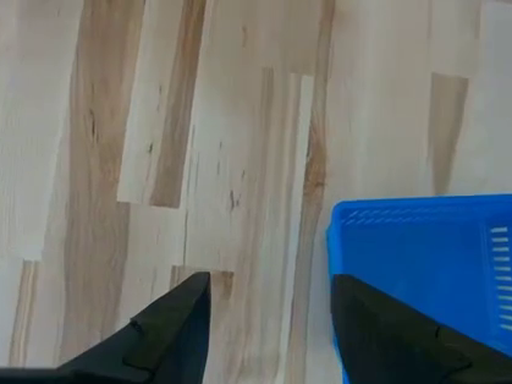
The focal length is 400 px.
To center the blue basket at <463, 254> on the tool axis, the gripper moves 15.7 cm to the right and 6.9 cm down.
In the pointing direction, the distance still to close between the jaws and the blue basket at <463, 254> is 17.7 cm.
